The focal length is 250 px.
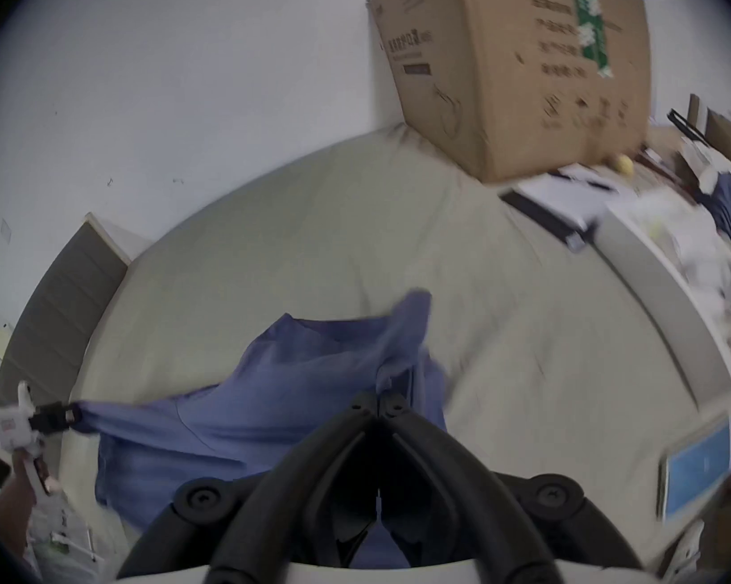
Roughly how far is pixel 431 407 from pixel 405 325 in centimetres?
9.2

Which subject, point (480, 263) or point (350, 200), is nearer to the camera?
point (480, 263)

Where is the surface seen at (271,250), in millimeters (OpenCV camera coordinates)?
(-179, -78, 456)

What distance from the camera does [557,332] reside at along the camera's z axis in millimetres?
210

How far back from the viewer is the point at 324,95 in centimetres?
70.4

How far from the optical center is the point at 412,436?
0.239ft

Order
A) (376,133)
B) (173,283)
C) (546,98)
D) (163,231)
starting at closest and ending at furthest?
(546,98), (173,283), (376,133), (163,231)

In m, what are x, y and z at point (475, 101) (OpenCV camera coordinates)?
(0.175, -0.308, 0.308)

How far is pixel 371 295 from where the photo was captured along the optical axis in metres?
0.314

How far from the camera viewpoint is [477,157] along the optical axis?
1.303 feet

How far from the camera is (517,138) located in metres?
0.336

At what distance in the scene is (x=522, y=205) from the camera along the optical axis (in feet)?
1.102

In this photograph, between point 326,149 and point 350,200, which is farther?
point 326,149

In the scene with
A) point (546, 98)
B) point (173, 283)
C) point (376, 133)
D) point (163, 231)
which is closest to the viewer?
point (546, 98)

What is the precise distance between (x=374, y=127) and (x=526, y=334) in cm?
89.6

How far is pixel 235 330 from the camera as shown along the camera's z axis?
1.142 feet

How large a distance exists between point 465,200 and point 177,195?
110.7cm

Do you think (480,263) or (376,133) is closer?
(480,263)

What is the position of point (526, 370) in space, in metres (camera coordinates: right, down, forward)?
(0.151, 0.075, 0.202)

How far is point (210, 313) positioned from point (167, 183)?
847mm

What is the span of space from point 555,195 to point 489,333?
27.9 centimetres

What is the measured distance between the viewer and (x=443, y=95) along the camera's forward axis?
1.318ft

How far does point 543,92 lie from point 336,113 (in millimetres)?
708
